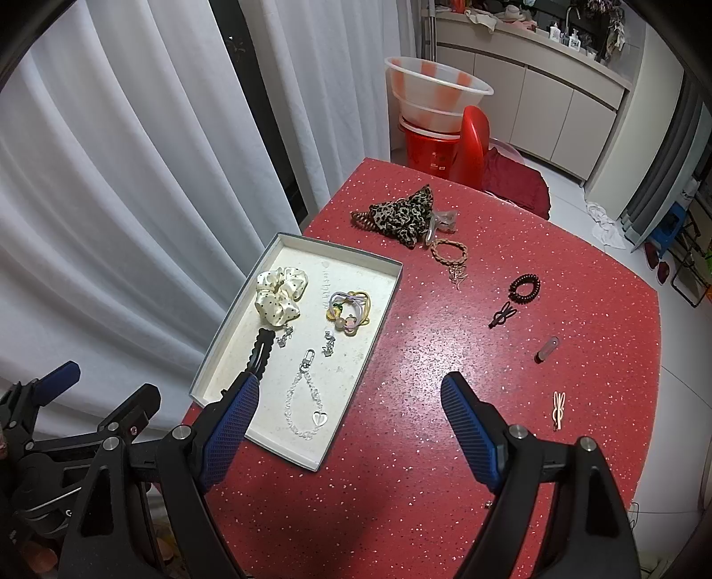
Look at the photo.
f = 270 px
Comparing the pale bunny clip at (559, 409) with the spot at pixel (145, 255), the object at greater depth is the spot at pixel (145, 255).
The distance between the lens and the spot at pixel (357, 514) is 26.4 centimeters.
Between the red bucket at (427, 151) and the spot at pixel (486, 428), the nearer to the camera turns out to be the spot at pixel (486, 428).
Between the red chair at (472, 147) and the leopard-print scrunchie at (405, 214), the more distant from the lens is the red chair.
From the camera's viewpoint, the closer of the red speckled counter at (445, 445) and the dark bunny clip at (502, 314) is the red speckled counter.
Relative to the camera, the small tube at (546, 349) sits at a depth of 31.7 centimeters.
